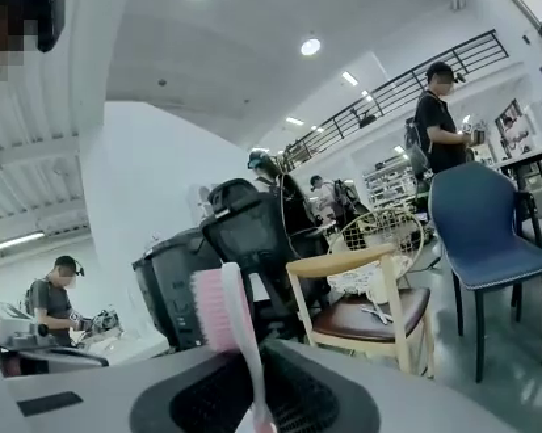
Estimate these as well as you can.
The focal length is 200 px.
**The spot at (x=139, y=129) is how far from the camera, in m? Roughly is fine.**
Along the camera's viewing axis, the spot at (x=139, y=129) is 2.6 m out.

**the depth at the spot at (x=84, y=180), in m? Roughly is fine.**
Judging by eye, the spot at (x=84, y=180) is 1.3 m from the camera.

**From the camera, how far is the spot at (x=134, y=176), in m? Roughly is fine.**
Relative to the camera, the spot at (x=134, y=176) sits at a depth of 2.4 m.

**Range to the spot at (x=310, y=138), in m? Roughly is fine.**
The image puts the spot at (x=310, y=138) at a depth of 6.3 m.

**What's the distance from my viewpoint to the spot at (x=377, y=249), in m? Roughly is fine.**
Seen from the camera, the spot at (x=377, y=249) lies at a depth of 0.4 m.

